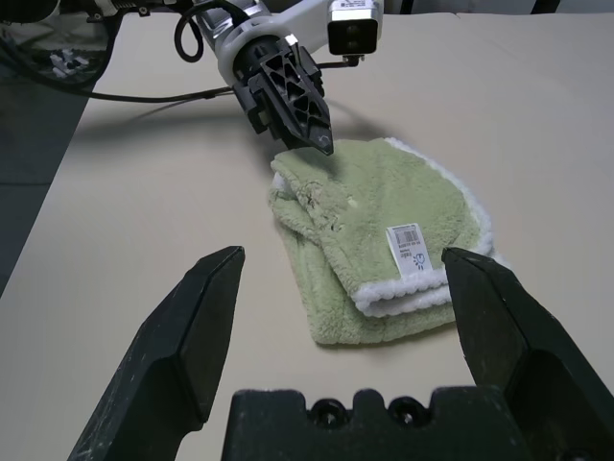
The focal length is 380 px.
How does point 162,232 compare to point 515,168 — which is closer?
point 162,232

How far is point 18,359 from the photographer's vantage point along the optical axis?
7.26 inches

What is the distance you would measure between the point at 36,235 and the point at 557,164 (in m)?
0.44

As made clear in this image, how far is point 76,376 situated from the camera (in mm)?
182

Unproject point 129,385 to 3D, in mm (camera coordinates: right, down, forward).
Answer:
(-32, 28, 68)

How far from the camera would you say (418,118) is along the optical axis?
393 millimetres

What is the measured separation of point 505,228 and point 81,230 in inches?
12.05

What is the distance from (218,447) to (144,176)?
203 millimetres

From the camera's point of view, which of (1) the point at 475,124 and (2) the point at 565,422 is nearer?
(2) the point at 565,422

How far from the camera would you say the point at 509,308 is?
8.3 centimetres

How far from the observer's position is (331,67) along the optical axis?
0.46 meters

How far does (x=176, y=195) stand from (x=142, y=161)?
0.169 ft

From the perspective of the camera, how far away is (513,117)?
42.1 centimetres

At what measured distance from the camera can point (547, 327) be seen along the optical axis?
0.256ft

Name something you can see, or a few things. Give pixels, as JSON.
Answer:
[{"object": "white label", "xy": [407, 245]}]

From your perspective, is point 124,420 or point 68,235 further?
point 68,235

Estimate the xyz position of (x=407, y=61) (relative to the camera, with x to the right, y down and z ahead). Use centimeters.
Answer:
(14.1, -23.0, 50.0)

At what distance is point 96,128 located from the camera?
1.072 ft
